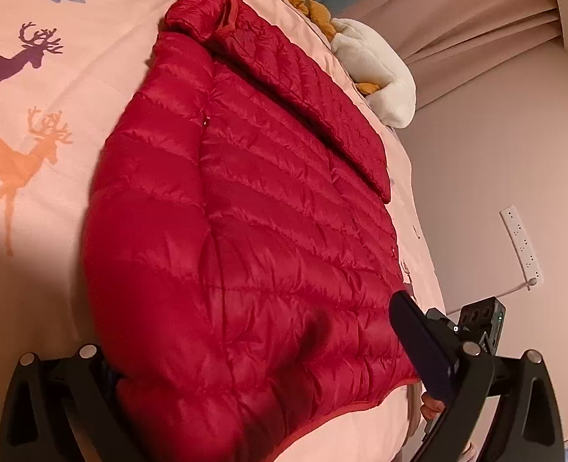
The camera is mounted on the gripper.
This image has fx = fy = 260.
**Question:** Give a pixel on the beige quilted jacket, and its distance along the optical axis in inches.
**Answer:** beige quilted jacket not found

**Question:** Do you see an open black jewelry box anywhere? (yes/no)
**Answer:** no

**Question:** Camera-to-large red quilted puffer jacket near <251, 216> range (inches)?
**Answer:** 5.6 inches

